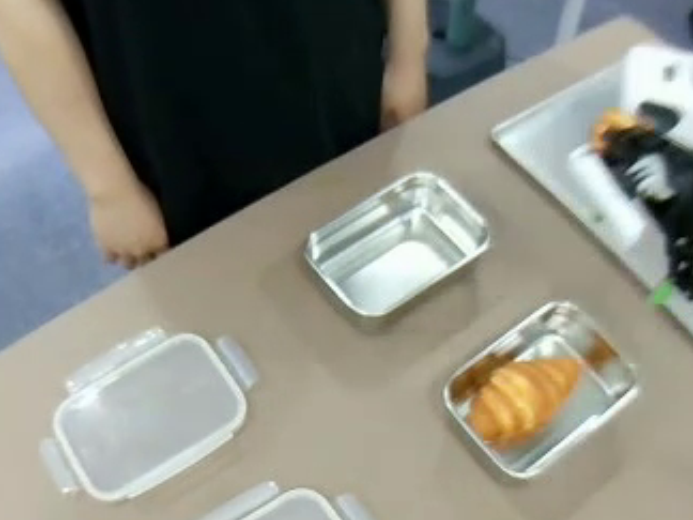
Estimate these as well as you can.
What's the minimum gripper opening that fits around the croissant near column 522, row 396?
3.0 in

What's the biggest dimension of the container near column 157, row 405?
9.3 in

